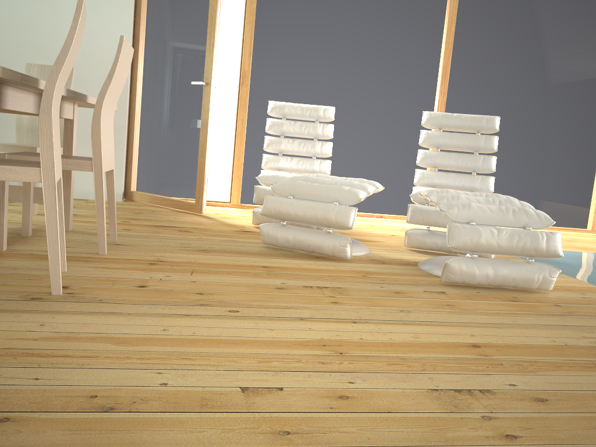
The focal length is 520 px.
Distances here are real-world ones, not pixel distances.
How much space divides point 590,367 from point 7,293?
1903 millimetres

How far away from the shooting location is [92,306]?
5.61 ft

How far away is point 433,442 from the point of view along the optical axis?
3.52 feet

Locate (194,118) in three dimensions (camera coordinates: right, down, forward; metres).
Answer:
(-0.80, -0.70, 4.02)

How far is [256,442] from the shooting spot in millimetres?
1015

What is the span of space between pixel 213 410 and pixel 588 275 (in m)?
2.72

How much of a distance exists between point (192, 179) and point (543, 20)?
3742 millimetres

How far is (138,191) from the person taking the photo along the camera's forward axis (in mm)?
4431

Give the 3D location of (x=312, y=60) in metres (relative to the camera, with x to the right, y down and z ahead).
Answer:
(0.13, -1.34, 4.69)

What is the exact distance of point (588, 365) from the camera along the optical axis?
5.25 feet

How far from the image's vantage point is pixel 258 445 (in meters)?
1.00

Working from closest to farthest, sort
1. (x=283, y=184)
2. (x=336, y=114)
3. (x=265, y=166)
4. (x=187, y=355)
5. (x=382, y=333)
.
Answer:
(x=187, y=355)
(x=382, y=333)
(x=283, y=184)
(x=265, y=166)
(x=336, y=114)

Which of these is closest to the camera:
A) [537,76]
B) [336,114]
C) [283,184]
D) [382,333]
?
[382,333]

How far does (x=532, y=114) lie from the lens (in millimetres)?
5143

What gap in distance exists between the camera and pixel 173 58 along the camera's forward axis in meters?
4.12

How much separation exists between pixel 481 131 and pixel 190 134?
2234 millimetres

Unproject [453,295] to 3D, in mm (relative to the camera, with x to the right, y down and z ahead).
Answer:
(691, 389, 2299)

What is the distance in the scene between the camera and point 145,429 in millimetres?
1023

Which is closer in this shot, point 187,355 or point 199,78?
point 187,355

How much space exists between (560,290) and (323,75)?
289 cm

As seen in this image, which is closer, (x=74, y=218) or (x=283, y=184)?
(x=283, y=184)

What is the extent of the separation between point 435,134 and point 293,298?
7.69 feet
